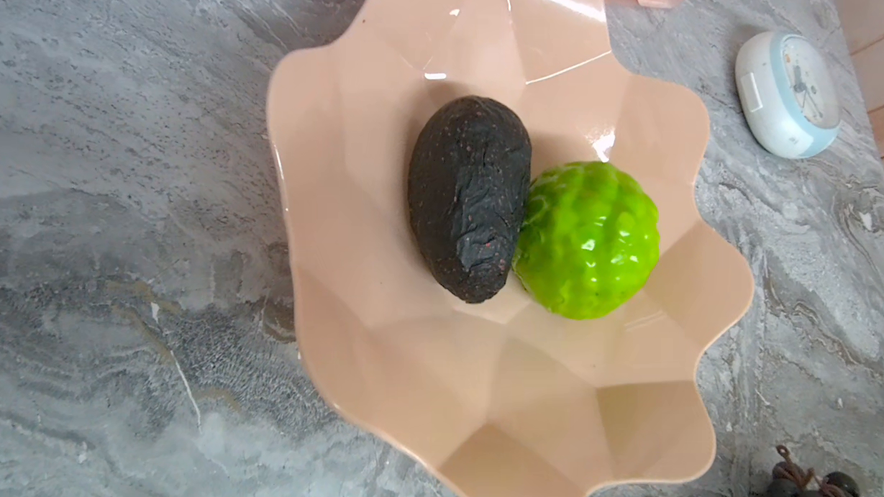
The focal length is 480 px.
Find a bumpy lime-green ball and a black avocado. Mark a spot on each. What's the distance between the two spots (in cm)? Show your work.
Bumpy lime-green ball: at (586, 242), depth: about 22.5 cm
Black avocado: at (467, 198), depth: about 21.2 cm
Difference in the image plane: about 5.9 cm
Depth difference = 22.5 - 21.2 = 1.3 cm
Straight-line distance = sqrt(difference in the image plane^2 + depth difference^2) = sqrt(5.9^2 + 1.3^2) = 6.0 cm
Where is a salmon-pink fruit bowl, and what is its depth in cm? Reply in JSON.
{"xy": [511, 406], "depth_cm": 23.2}
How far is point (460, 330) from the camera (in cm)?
24.5
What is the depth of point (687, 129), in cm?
27.6
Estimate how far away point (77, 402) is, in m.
0.181
